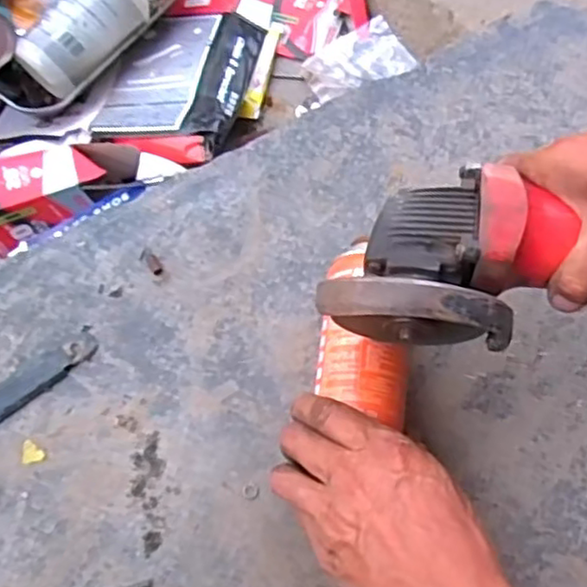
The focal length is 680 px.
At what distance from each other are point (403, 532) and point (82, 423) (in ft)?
0.806

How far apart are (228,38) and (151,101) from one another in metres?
0.115

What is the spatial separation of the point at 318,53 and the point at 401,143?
247mm

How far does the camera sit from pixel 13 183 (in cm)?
62.1

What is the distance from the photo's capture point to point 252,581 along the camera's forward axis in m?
0.435

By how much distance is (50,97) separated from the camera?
72.4 cm

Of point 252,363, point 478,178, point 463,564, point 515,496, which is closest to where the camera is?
point 463,564

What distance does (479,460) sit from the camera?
455mm

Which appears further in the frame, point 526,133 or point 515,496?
point 526,133

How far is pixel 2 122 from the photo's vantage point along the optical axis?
0.698 m

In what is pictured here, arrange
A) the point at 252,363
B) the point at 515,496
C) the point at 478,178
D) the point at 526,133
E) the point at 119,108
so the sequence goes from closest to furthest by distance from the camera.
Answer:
the point at 478,178 → the point at 515,496 → the point at 252,363 → the point at 526,133 → the point at 119,108

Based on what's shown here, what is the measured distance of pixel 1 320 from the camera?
1.699 feet

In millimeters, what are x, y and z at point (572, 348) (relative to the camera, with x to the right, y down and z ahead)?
(203, 40, 483)

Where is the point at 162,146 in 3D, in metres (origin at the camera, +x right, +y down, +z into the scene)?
(-0.124, -0.141, 0.654)

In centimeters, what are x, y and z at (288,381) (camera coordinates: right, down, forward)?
(-0.3, 6.3, 48.7)

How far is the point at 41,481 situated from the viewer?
0.468 m

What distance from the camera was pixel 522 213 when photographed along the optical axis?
0.370 meters

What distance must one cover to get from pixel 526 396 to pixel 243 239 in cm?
24.3

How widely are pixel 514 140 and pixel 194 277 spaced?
28.9 cm

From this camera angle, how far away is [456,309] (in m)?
0.336

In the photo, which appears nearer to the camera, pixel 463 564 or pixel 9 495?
pixel 463 564

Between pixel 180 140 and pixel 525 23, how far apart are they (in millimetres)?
343

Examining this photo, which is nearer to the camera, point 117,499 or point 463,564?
point 463,564
